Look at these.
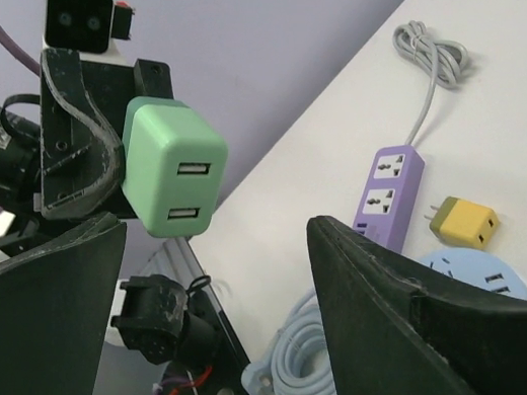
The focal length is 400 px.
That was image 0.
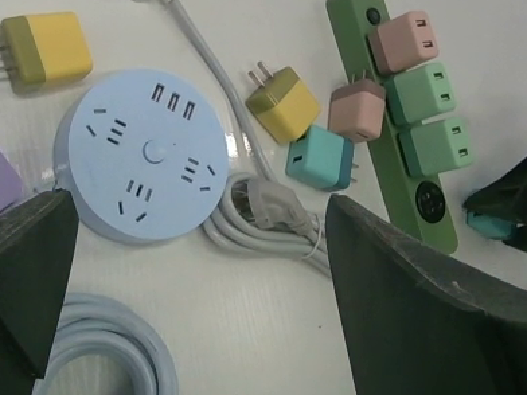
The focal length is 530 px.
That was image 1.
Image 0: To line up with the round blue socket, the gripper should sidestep right.
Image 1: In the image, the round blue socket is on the left.
